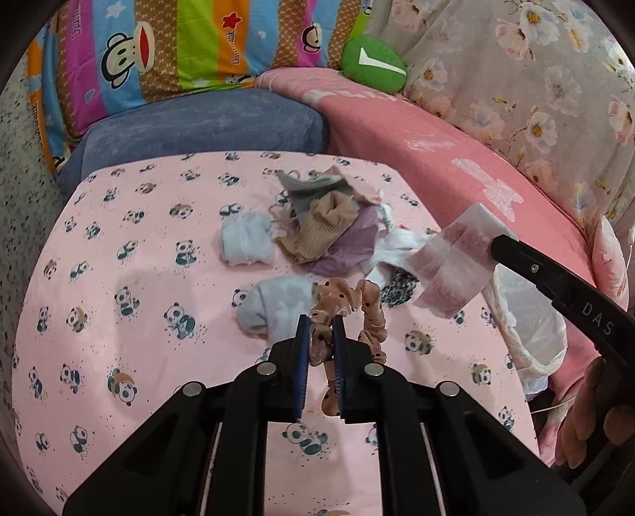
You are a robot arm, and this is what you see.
The scene depth at the spot at pixel (123,262) is 215 mm.
Comparing the spot at pixel (485,162) and the spot at pixel (349,62), the smaller distance from the camera belongs to the spot at pixel (485,162).
The camera sees the spot at pixel (159,285) at a depth of 213 mm.
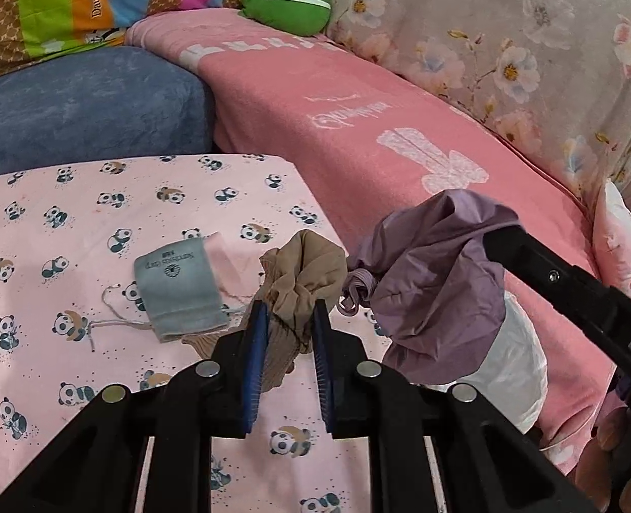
The scene depth at the spot at pixel (237,371) is 82 mm.
Comparing the spot at pixel (42,79) and the spot at pixel (433,220), the smaller distance from the camera belongs to the spot at pixel (433,220).
The camera sees the spot at pixel (234,496) at a depth of 186 mm.
